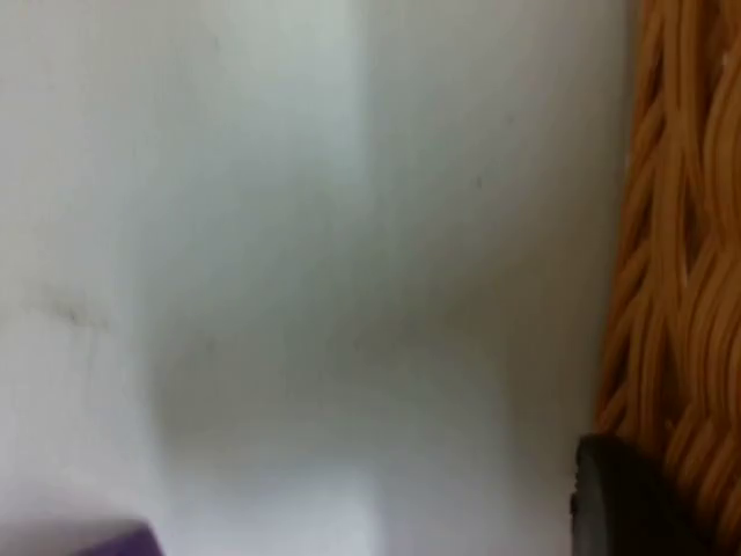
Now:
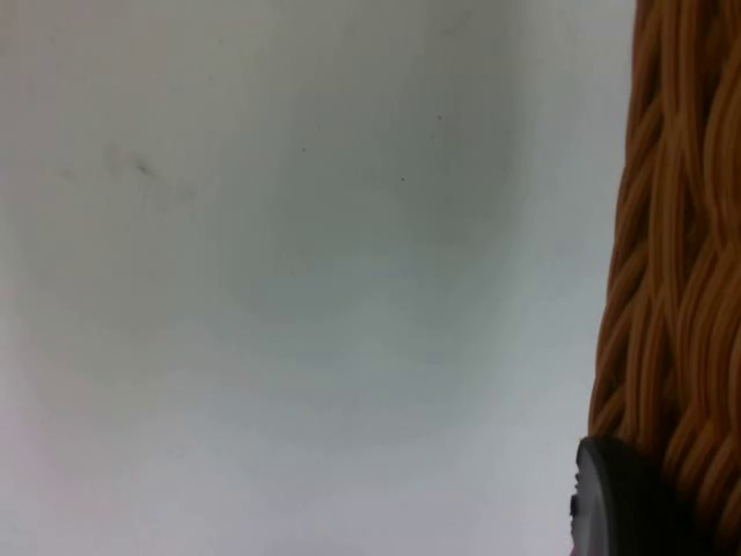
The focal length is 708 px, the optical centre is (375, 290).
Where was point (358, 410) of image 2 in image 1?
out of view
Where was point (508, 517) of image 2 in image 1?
out of view
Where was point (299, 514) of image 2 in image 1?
out of view
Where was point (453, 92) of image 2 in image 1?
out of view
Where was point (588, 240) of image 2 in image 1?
out of view
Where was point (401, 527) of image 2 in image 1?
out of view
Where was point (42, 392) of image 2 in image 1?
out of view
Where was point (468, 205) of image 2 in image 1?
out of view
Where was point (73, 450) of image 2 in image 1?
out of view
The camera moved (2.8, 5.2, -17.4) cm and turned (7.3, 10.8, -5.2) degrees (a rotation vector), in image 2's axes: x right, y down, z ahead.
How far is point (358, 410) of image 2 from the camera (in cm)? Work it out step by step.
In image 1: out of view, so can't triangulate
Estimated depth ≈ 32.1 cm
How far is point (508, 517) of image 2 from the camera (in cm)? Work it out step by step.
In image 1: out of view, so can't triangulate
Estimated depth ≈ 37.5 cm
